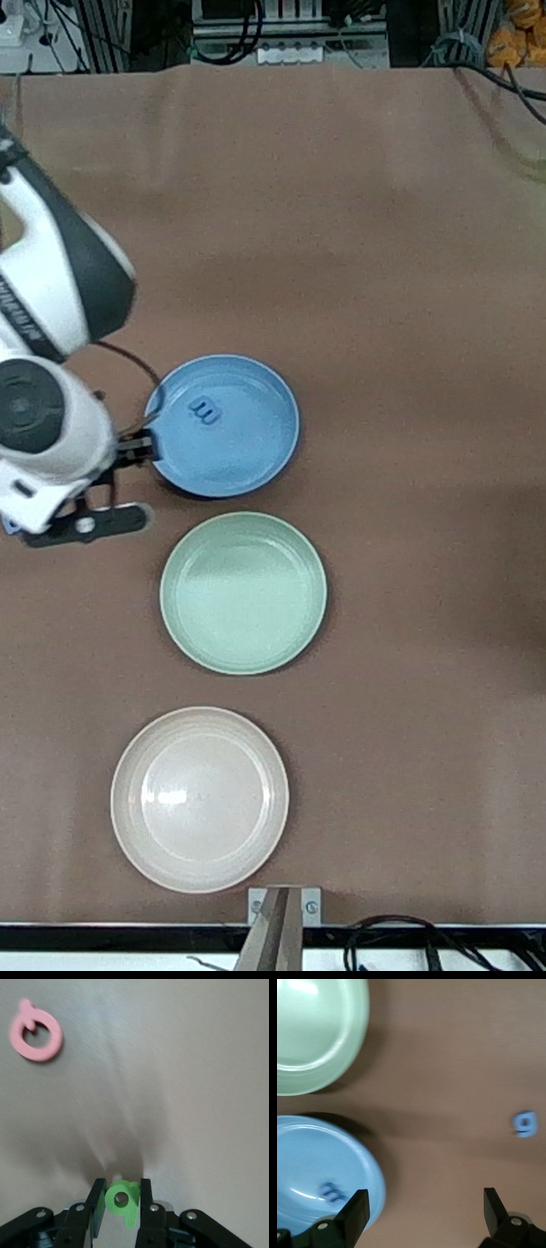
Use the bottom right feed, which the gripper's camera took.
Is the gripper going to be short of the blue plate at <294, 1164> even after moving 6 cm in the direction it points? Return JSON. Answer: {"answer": true}
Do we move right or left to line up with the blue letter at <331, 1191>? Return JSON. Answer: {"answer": "left"}
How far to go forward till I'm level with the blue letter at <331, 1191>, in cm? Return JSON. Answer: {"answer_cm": 12.1}
